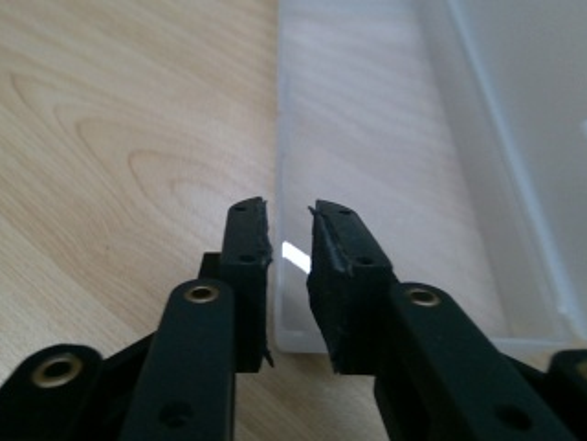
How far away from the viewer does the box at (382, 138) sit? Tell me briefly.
Approximately 0.158 m.

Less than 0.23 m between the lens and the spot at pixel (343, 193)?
Yes

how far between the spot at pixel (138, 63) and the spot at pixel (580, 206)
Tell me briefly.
Just about 0.183 m.

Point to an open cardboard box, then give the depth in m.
I don't see an open cardboard box.

